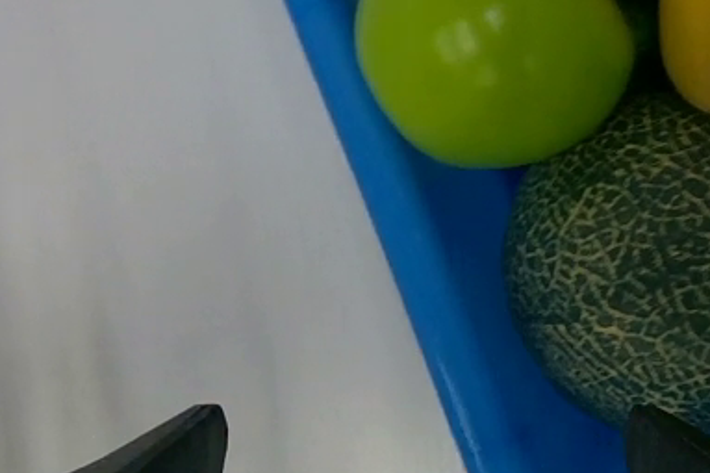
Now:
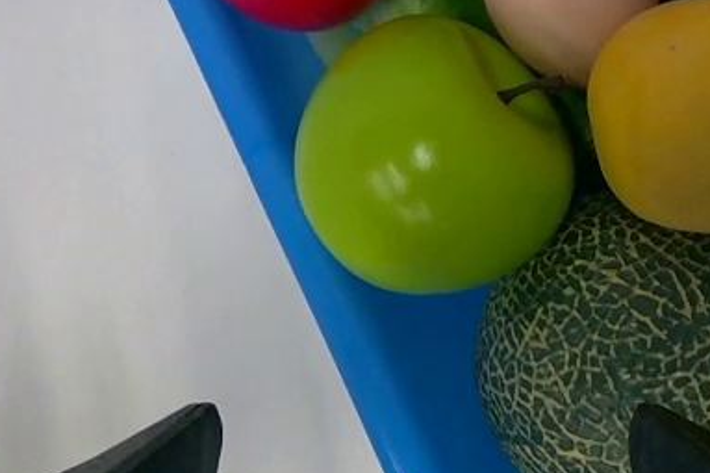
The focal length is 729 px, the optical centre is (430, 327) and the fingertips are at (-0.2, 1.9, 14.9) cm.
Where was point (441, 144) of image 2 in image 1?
[522, 5]
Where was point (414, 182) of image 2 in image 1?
[490, 43]
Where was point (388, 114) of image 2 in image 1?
out of view
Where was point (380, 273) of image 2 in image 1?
[440, 139]
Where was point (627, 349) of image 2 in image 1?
[677, 227]
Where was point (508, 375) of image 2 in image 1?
[549, 254]
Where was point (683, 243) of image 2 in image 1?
out of view
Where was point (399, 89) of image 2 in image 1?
out of view
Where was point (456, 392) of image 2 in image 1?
[487, 275]
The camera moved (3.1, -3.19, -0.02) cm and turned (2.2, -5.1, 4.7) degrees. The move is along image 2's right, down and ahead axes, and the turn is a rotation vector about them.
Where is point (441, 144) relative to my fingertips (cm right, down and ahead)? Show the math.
Match in image 1: (522, 5)
Lens distortion: small
Without the rotation = (522, 5) rotated by (-2.2, 5.1, -4.7) degrees = (561, 25)
Shift in x = 561 - 441 = 120 px
Pixels from centre = 561 - 430 = 131 px
Depth = (focal length * move right - pixels from centre * move ahead) / shift = (729 * 3.1 - 131 * (-0.02)) / 120 = (2259.9 - (-2.62)) / 120 = 2262.52 / 120 = 18.9 cm
Right of the camera = (x - centre x) * depth / focal length = (441 - 430) * 18.9 / 729 = 0.3 cm
Down from the camera = (y - centre y) * depth / focal length = (144 - 327) * 18.9 / 729 = -4.7 cm
From the fingertips = (right, down, depth) - fingertips = (0.3, -4.7, 18.9) - (-0.2, 1.9, 14.9) = (0.5, -6.6, 4.0) cm
Between the fingers? no
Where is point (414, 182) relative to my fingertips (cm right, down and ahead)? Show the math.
Match in image 1: (490, 43)
Lens distortion: small
Without the rotation = (490, 43) rotated by (-2.2, 5.1, -4.7) degrees = (532, 66)
Shift in x = 532 - 414 = 118 px
Pixels from centre = 532 - 430 = 102 px
Depth = (focal length * move right - pixels from centre * move ahead) / shift = (729 * 3.1 - 102 * (-0.02)) / 118 = (2259.9 - (-2.04)) / 118 = 2261.94 / 118 = 19.2 cm
Right of the camera = (x - centre x) * depth / focal length = (414 - 430) * 19.2 / 729 = -0.4 cm
Down from the camera = (y - centre y) * depth / focal length = (182 - 327) * 19.2 / 729 = -3.8 cm
From the fingertips = (right, down, depth) - fingertips = (-0.4, -3.8, 19.2) - (-0.2, 1.9, 14.9) = (-0.2, -5.7, 4.3) cm
Between the fingers? no
